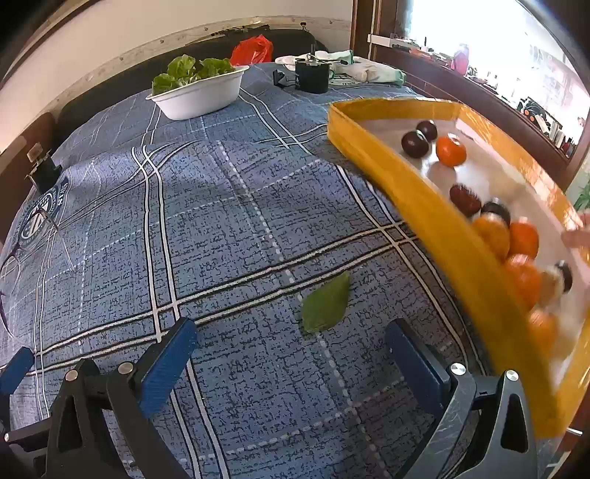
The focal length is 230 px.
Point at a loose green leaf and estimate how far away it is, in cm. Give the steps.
Position in the image: (326, 304)
Opposite edges: (317, 288), (339, 322)
Apparent size = sqrt((339 - 317)**2 + (322 - 288)**2) = 40 px
Real size ~ 2.2 cm
Distance from the camera = focal length * real size / apparent size = 230 * 2.2 / 40 = 12.7 cm
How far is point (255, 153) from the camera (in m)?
0.160
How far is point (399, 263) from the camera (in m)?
0.132
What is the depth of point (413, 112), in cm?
20.2
